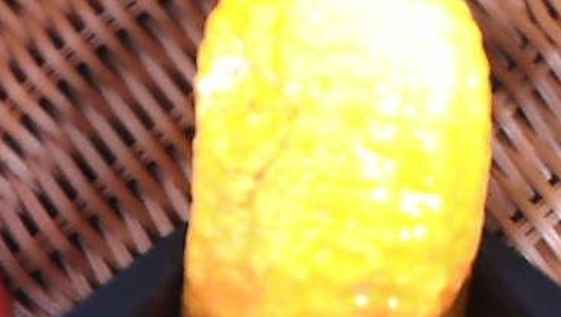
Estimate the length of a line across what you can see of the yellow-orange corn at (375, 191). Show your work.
Actual size: about 4.1 cm
Edge pixels: (191, 179), (485, 199)
Size in pixels = sqrt((485 - 191)^2 + (199 - 179)^2) = 295 px
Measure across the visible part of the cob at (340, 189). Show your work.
Actual size: about 4.1 cm
Edge pixels: (191, 179), (485, 199)
Size in pixels = sqrt((485 - 191)^2 + (199 - 179)^2) = 295 px
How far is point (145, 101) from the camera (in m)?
0.144
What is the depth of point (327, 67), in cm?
8.6
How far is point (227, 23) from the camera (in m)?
0.092
